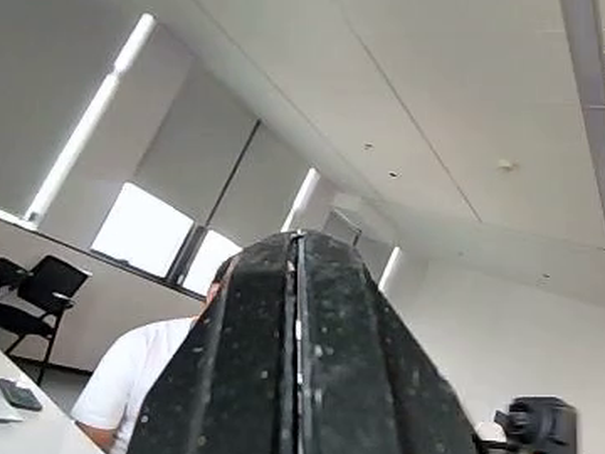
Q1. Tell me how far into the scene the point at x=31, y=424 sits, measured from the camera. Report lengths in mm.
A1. 1002 millimeters

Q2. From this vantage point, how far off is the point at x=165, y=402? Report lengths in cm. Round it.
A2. 6 centimeters

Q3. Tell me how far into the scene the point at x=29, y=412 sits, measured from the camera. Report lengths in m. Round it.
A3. 1.05 meters

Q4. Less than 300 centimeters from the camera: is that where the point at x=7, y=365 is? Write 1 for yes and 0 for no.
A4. 1

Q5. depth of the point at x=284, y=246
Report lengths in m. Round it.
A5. 0.08 meters

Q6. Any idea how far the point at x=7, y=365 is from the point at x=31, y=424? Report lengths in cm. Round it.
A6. 32 centimeters

